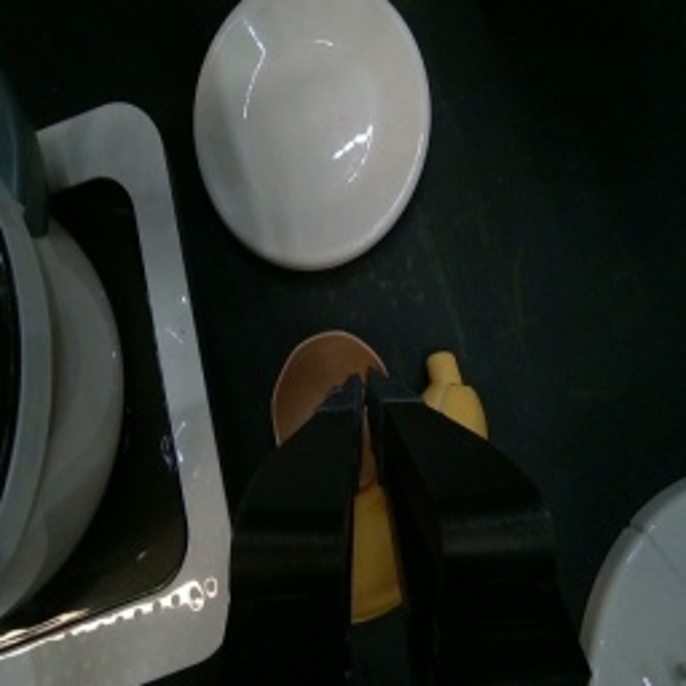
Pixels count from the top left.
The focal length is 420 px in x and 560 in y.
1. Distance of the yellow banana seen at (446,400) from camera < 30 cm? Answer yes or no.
yes
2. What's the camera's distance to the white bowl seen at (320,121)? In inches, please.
Its depth is about 7.0 in.
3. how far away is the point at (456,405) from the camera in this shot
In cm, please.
15.5 cm.
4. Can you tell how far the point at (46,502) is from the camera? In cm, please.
Estimated at 10.8 cm.
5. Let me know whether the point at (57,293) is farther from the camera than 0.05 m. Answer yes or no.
yes
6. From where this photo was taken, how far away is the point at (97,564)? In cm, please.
13.9 cm.
